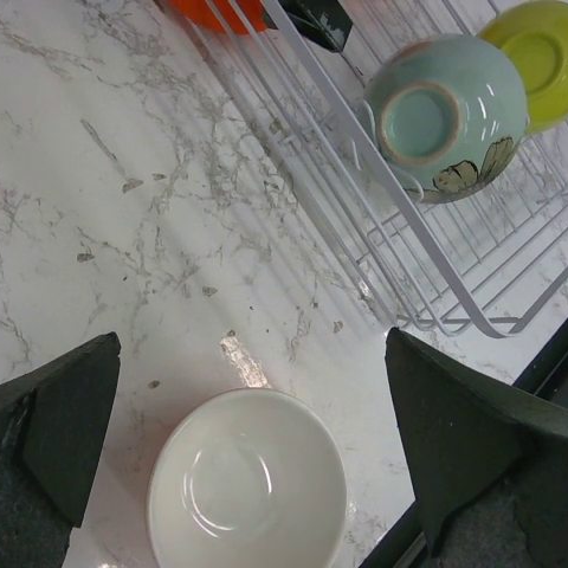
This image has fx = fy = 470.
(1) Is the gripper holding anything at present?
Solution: No, the gripper's fingers are open and do not appear to be holding anything.
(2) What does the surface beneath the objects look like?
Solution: It is a white surface with grey, marble-like veining.
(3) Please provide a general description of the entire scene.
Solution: The photo looks down on a white, marble-patterned surface with a white bowl near the bottom, between two dark gripper fingers. At the upper right, a white wire rack holds an upturned pale blue-green bowl with a floral or leaf-like design and a yellow-green item. Part of an orange object is also visible at the top edge.
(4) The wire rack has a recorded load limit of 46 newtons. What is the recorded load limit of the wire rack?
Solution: 46 newtons
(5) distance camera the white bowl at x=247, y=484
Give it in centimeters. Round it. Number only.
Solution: 30
